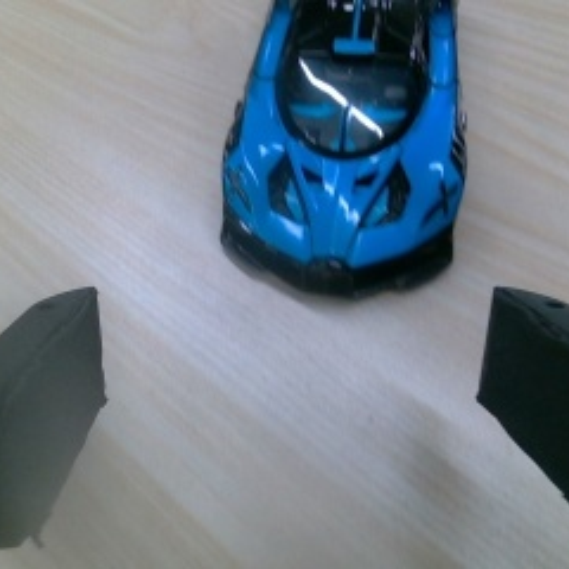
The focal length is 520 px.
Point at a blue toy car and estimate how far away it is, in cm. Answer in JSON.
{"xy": [344, 148], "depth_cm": 14.4}
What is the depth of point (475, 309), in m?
0.142
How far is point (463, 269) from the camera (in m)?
0.148
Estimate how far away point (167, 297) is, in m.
0.154
